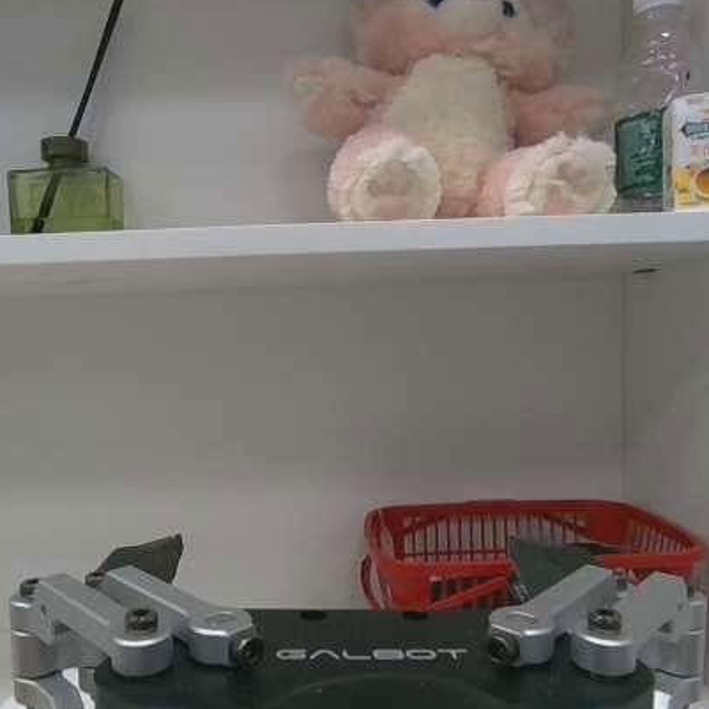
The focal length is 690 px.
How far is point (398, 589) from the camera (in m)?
0.50
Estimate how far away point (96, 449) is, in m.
0.66
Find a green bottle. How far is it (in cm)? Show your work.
Location: (71, 195)
Opposite edges: (10, 186), (121, 181)
Size in pixels = √((121 − 10)² + (186 − 181)²) = 111 px
Actual size ≈ 9.6 cm
Depth = focal length × actual size / size in pixels = 690 × 9.6 / 111 = 59.7 cm
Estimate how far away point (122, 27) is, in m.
0.64
